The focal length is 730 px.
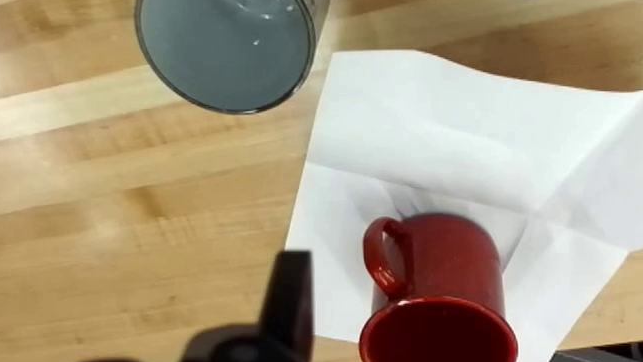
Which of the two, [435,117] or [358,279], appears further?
[358,279]

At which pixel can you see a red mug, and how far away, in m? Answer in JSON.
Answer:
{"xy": [445, 287], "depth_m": 0.404}

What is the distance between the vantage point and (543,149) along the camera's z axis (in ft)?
1.22

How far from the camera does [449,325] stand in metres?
0.46

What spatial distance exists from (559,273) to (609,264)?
3.3 centimetres

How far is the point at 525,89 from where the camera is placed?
31.9 cm

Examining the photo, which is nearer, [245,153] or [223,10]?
[223,10]

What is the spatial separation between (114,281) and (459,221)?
0.26 meters

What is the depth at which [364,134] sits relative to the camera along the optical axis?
39.1 centimetres

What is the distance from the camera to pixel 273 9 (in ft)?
0.97

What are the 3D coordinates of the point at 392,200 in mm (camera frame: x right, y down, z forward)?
(45, 12, 462)

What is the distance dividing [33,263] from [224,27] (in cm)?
32.7

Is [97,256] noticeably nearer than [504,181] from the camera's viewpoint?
No

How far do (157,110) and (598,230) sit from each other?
0.28m

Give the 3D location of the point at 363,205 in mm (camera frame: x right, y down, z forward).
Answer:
(27, 16, 468)

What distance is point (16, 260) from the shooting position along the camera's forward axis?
55.5cm

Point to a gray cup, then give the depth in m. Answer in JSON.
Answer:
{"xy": [229, 27], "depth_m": 0.303}

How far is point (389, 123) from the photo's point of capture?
0.37 metres

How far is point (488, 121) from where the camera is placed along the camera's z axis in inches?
13.90
